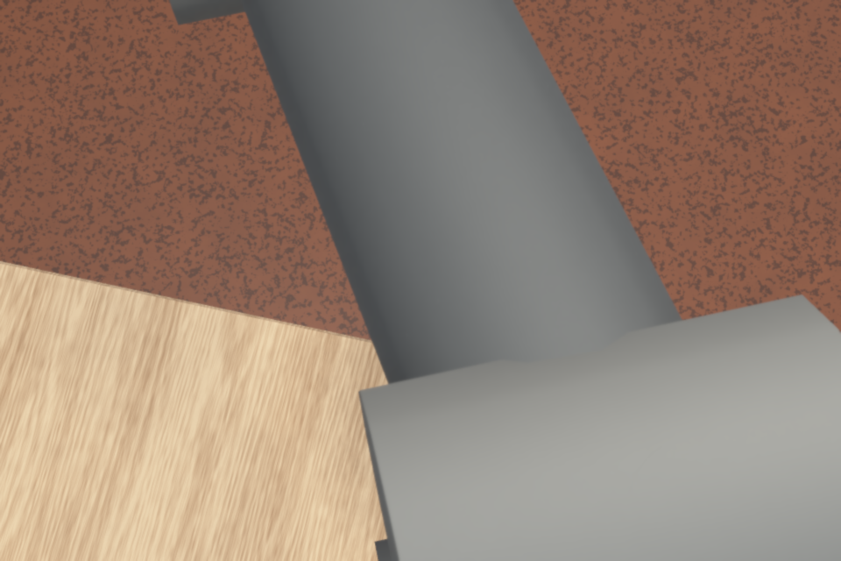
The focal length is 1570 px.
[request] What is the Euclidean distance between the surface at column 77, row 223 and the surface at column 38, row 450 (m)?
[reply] 0.81 metres
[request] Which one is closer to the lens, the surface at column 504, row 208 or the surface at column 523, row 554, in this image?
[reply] the surface at column 523, row 554
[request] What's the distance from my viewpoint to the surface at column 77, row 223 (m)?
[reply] 1.64 metres
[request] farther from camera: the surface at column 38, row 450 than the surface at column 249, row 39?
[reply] no
